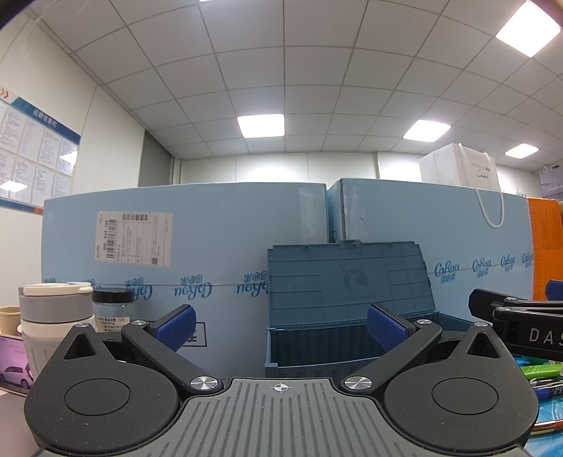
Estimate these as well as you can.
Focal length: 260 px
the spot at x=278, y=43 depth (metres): 1.7
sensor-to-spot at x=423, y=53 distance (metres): 1.6
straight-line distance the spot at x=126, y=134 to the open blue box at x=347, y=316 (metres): 3.1
